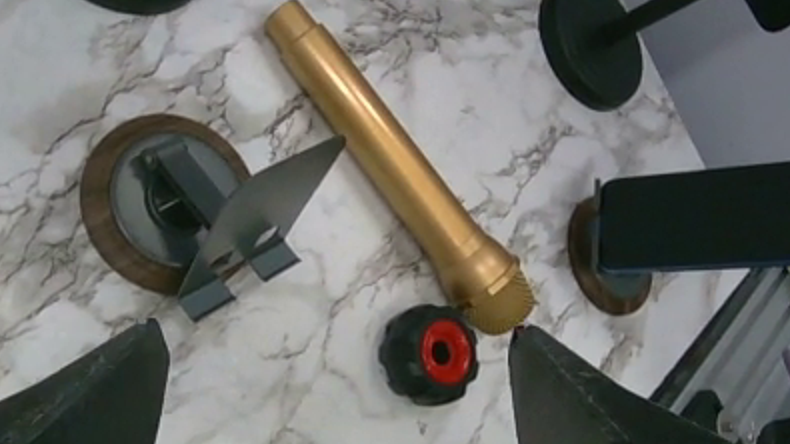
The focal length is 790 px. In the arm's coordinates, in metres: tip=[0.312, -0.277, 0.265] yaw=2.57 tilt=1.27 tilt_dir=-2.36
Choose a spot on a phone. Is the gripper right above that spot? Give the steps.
Phone: pixel (761, 217)
Going straight down, the gripper lands at: (29, 439)
Offset right in the image ≈ 0.394 m
Offset up in the image ≈ 0.150 m
Image right, in the arm's axes = (cos(yaw), sin(yaw)) = (cos(2.57), sin(2.57)) = (-0.841, 0.541)
Image up, in the arm's axes = (-sin(yaw), cos(yaw)) = (-0.541, -0.841)
Move = offset right × image right + offset up × image up = 0.394 × (-0.841, 0.541) + 0.150 × (-0.541, -0.841) = (-0.413, 0.087) m
Target = tip + move = (0.312, -0.277) + (-0.413, 0.087) = (-0.101, -0.190) m
Length of the move = √((-0.413)² + 0.087²) = 0.422 m
Lined up (within 0.02 m)? 0.422 ≥ 0.02, so no
